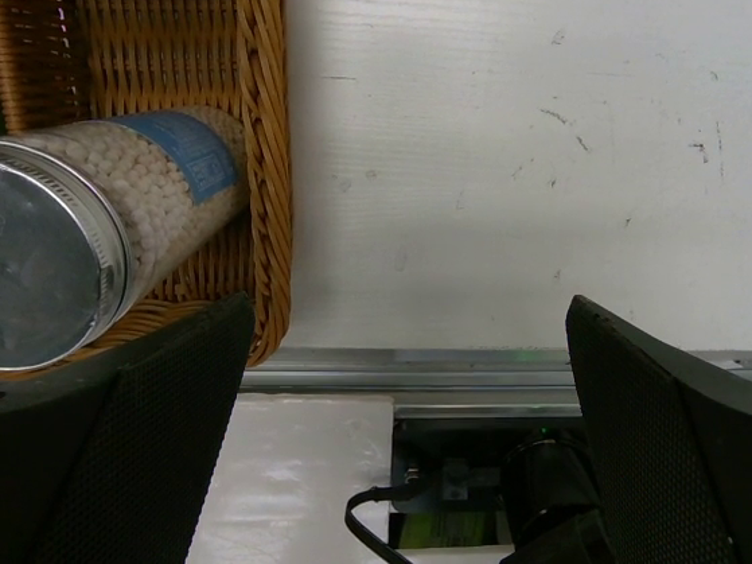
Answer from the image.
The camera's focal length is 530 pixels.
[request] The distance from the gripper fingertips to the wicker tray at 94,46 is what? I need it in cm.
[reply] 21.4 centimeters
